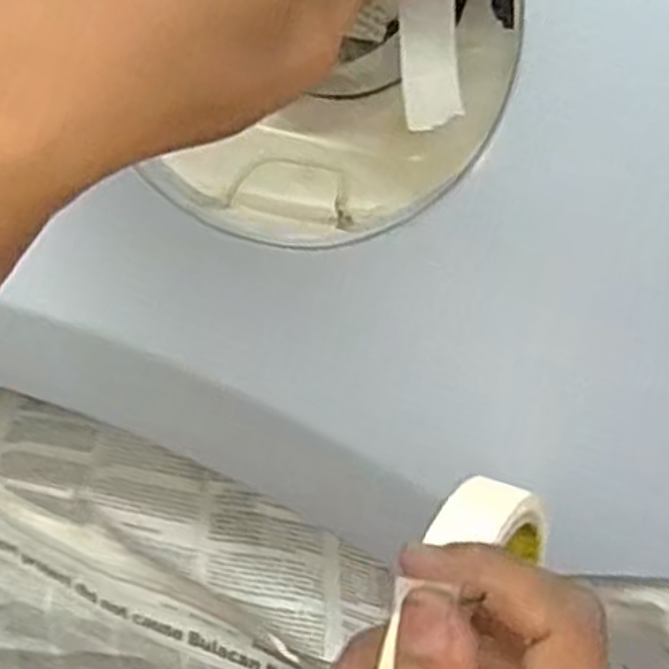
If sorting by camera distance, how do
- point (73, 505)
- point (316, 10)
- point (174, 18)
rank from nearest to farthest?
point (174, 18)
point (316, 10)
point (73, 505)

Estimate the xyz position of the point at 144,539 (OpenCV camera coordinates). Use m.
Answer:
(-0.103, 0.110, 0.539)

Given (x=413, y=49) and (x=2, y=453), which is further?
(x=2, y=453)

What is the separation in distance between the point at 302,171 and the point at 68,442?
0.27 m

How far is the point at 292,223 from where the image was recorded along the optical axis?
0.35m

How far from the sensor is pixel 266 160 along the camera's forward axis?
364 mm

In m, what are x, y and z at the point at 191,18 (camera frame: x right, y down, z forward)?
(-0.034, -0.074, 0.218)

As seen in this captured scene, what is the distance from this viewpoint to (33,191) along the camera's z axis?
0.713 feet

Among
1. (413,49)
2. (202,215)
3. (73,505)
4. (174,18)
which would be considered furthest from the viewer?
(73,505)

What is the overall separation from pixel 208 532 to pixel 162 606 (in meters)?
0.08

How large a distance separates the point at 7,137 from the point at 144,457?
0.34 m

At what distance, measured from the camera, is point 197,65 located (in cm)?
22.5

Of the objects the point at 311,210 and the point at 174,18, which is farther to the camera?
the point at 311,210

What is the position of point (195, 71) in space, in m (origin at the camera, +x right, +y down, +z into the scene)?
(-0.033, -0.063, 0.225)

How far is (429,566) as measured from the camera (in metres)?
0.27

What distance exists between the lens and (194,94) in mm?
228

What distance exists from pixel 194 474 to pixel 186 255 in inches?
4.59

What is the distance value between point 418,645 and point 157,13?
171 millimetres

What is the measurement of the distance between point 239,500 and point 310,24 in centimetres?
30.5

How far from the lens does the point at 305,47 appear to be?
0.819ft

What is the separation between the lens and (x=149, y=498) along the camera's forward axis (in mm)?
531

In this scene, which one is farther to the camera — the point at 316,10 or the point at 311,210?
the point at 311,210

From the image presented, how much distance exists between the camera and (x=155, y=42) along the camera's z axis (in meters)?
0.21
